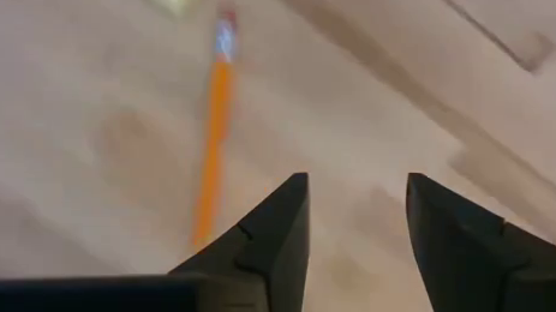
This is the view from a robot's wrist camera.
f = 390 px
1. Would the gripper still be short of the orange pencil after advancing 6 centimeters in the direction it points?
Yes
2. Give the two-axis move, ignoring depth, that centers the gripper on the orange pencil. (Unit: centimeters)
Left 6.0 centimeters and up 3.4 centimeters
